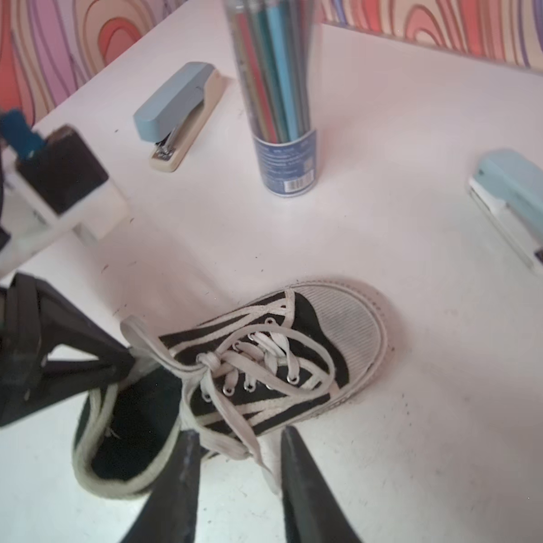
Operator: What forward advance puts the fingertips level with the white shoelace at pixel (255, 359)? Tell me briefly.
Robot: 12.2 centimeters from the fingertips.
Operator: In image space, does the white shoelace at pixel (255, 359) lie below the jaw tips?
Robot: Nope.
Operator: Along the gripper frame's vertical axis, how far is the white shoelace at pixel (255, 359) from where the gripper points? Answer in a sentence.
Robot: Shift 7.5 centimeters down.
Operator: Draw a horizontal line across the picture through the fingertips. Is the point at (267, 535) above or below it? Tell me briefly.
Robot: The point at (267, 535) appears below the fingertips in the picture.
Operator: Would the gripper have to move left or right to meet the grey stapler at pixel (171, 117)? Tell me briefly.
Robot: Hmm, left.
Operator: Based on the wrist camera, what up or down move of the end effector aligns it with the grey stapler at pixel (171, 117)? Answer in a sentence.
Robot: It's 7.8 centimeters up.
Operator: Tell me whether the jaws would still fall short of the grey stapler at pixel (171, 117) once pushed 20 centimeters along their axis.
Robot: yep
